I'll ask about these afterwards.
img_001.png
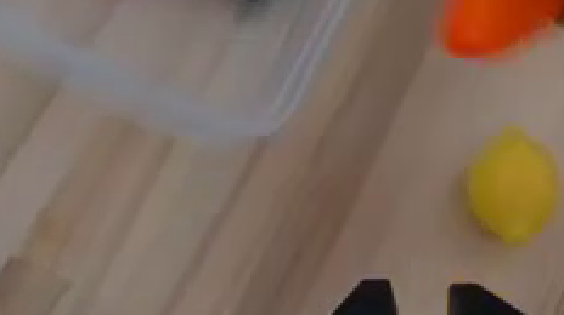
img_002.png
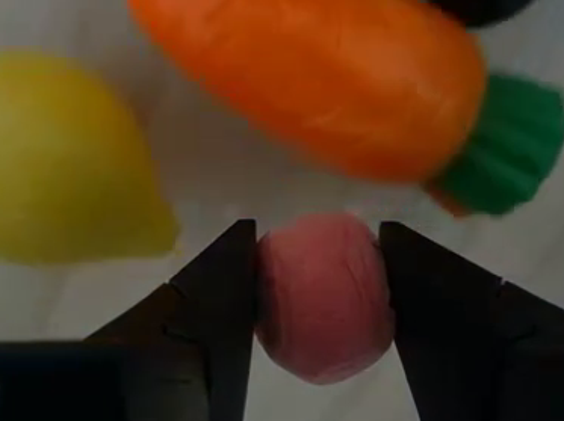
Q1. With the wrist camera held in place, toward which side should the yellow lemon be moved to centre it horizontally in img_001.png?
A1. left

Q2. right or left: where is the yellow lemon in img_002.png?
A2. left

